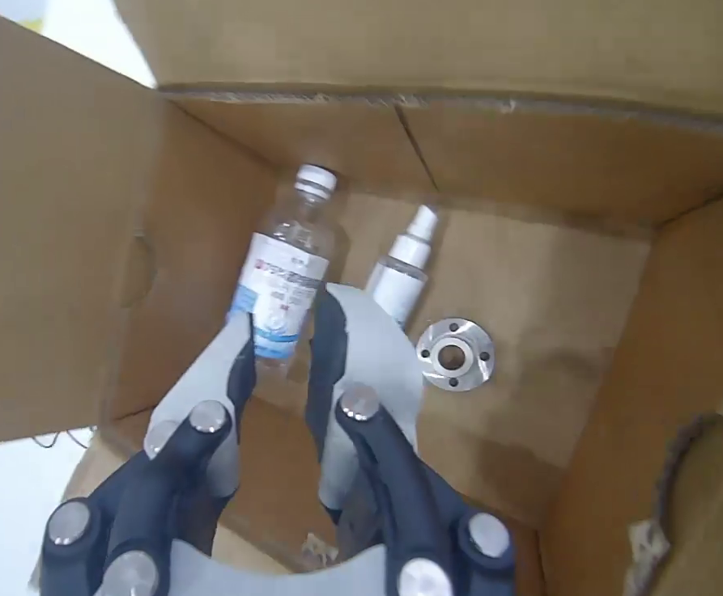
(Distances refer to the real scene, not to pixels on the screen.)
**Between point (427,241) and point (254,289), what's the distance? Reply in plain English.**
That's roughly 137mm.

**What is the Euclidean distance between point (47,79) and point (110,494)? Reply in plain English.**
It's about 204mm.

**Tell me the distance from the viewpoint to point (201,15). Reply in plain English.**
The camera is 171mm from point (201,15).

**In terms of distance from the camera, does point (110,494) exceed point (254,289)?**
Nope

**camera to point (544,370) distance pls
Reply in plain English.**
Roughly 298mm.

